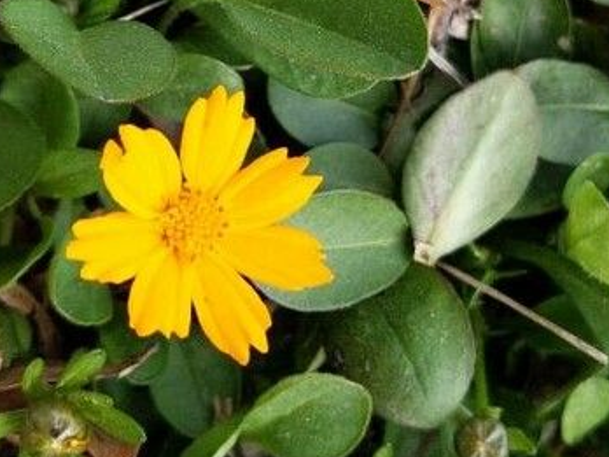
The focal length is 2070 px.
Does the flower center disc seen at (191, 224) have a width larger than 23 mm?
No
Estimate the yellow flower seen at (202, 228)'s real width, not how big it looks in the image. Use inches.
1.6 in
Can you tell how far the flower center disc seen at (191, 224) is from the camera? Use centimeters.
32.8 cm, roughly.
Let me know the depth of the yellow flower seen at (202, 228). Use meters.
Looks like 0.328 m.
